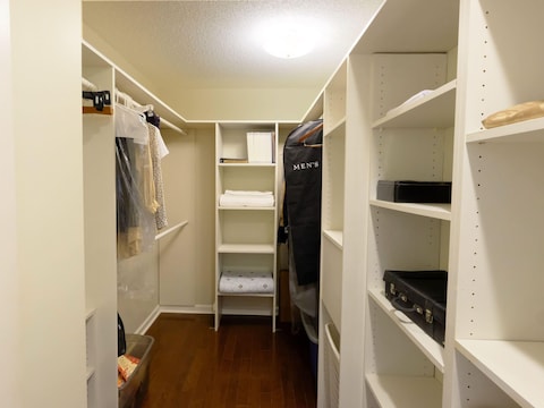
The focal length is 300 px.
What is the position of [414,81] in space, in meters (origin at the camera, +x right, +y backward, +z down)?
(0.57, -1.23, -0.49)

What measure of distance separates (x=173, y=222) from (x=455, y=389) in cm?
282

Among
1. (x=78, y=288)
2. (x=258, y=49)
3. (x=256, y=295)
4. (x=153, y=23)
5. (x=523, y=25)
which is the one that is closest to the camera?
(x=523, y=25)

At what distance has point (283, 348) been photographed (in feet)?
8.38

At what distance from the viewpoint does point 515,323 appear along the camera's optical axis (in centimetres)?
67

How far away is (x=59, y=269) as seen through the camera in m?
0.83

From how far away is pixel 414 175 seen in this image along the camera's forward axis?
1257mm

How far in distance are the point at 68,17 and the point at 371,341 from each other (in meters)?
1.60

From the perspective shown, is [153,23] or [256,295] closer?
[153,23]

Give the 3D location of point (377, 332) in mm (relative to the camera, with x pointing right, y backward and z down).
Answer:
(448, -1305, 548)

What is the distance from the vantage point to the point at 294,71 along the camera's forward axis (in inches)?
104

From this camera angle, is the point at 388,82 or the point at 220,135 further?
the point at 220,135

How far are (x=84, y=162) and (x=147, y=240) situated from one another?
547 millimetres

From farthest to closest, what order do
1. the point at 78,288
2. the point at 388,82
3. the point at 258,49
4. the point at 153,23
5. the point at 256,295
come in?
the point at 256,295
the point at 258,49
the point at 153,23
the point at 388,82
the point at 78,288

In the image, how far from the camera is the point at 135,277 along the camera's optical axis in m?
2.37

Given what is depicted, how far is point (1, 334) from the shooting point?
21.3 inches

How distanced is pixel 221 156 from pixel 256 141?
42cm

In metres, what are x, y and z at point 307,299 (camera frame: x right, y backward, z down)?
(0.24, -2.10, 0.66)

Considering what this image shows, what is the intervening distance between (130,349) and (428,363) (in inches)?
69.3

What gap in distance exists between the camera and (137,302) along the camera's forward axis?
255 centimetres

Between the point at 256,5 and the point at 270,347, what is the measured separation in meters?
2.48

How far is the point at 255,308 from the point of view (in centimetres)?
316

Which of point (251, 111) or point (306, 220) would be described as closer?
point (306, 220)
